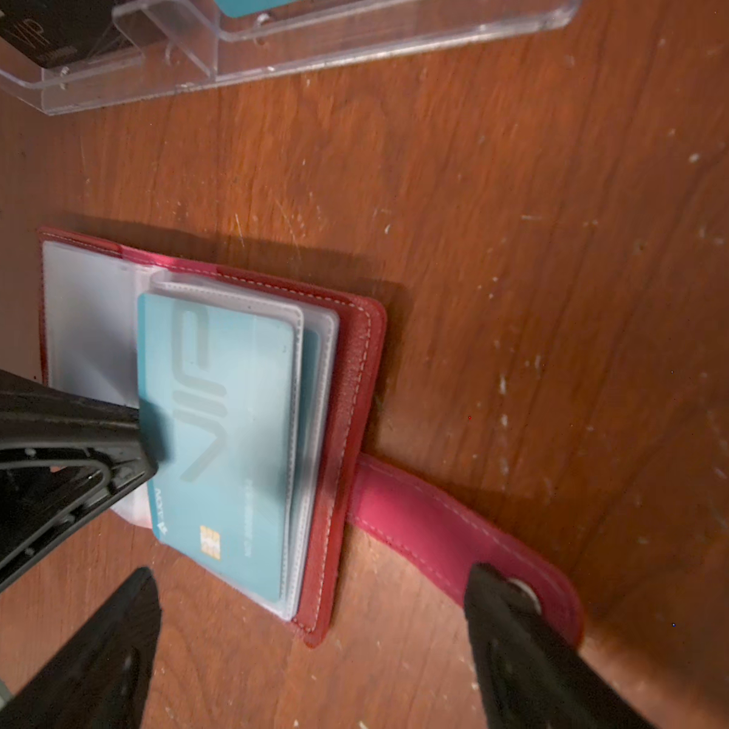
<question>Which direction, right or left in the image, do you nudge the black VIP card near x=62, y=31 to move it nearer the teal credit card near x=215, y=358?
(1) left
(2) right</question>
<answer>2</answer>
<question>Seen from behind a backlit sign showing this photo, does the teal credit card near x=215, y=358 appear to the left or right of the black VIP card near x=62, y=31?
(1) left
(2) right</question>
<answer>1</answer>
